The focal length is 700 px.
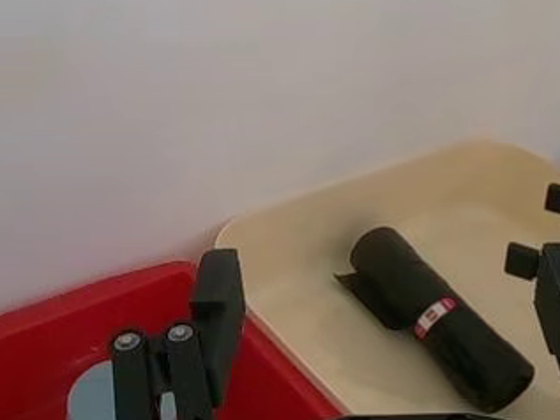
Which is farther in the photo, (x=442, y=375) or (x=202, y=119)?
(x=442, y=375)

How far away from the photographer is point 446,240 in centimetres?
61.4

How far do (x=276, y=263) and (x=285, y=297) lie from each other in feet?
0.09

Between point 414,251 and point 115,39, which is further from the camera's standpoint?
point 414,251

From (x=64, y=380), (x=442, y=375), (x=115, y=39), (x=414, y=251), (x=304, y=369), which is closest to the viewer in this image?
(x=115, y=39)

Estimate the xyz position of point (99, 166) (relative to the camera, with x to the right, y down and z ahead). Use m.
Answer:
(-0.094, -0.023, 0.384)

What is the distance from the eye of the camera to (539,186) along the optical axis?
61.6cm

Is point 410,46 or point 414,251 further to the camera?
point 414,251

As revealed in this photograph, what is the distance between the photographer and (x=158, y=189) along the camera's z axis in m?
0.42

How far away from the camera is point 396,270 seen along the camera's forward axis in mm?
522

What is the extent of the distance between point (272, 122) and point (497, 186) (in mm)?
287

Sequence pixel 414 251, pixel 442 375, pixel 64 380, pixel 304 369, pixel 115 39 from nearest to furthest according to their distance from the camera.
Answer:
1. pixel 115 39
2. pixel 304 369
3. pixel 64 380
4. pixel 442 375
5. pixel 414 251

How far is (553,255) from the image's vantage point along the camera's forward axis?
161mm

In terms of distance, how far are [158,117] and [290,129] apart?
0.337 feet

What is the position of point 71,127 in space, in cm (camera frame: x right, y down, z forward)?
(-10.2, -4.1, 36.0)

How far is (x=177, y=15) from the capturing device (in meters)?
0.36

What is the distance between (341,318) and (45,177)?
0.24m

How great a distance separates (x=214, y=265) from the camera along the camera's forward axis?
0.17 metres

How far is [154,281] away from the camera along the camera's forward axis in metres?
0.42

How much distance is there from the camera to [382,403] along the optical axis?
18.08 inches

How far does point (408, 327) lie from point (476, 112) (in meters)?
0.21

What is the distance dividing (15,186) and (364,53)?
0.23 meters

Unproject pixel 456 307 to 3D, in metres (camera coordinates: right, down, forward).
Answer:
(0.126, 0.070, 0.485)
